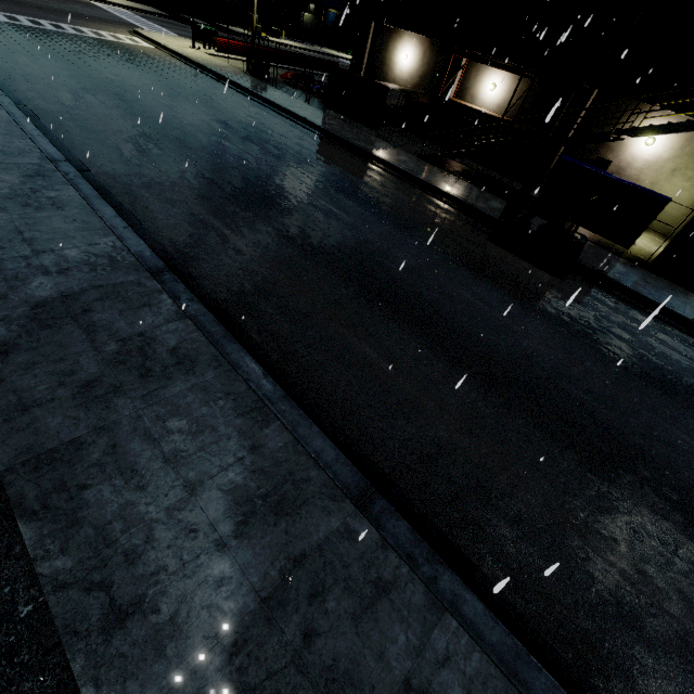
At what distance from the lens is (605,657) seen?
3.63 m

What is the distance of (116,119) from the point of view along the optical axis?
11719mm

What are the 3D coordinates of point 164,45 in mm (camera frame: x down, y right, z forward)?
(-20303, -12284, 23328)

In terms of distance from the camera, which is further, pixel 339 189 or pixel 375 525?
pixel 339 189

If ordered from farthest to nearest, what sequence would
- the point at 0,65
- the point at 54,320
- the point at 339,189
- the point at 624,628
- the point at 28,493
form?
1. the point at 0,65
2. the point at 339,189
3. the point at 54,320
4. the point at 624,628
5. the point at 28,493

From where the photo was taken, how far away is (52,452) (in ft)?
11.7

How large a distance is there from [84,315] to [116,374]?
4.27ft

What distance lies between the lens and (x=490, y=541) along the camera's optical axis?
4.23 m

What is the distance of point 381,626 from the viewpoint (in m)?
3.15

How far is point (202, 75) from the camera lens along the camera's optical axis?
66.9ft

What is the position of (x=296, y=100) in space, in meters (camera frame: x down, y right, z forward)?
(-14.42, -2.95, 20.28)

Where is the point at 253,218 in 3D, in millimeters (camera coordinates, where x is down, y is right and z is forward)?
(-3287, -2399, 8875)

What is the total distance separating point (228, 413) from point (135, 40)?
104 feet

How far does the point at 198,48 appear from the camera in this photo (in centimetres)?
2508

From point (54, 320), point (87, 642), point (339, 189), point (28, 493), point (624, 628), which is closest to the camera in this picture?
point (87, 642)

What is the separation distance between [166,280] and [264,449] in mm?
3597

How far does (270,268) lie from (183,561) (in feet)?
18.4

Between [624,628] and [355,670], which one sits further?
[624,628]

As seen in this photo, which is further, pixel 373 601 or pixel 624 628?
pixel 624 628

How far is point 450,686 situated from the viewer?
2961 mm

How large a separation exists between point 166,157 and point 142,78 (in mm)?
10404

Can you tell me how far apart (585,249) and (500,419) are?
33.8ft

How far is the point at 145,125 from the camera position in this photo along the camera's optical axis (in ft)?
39.4
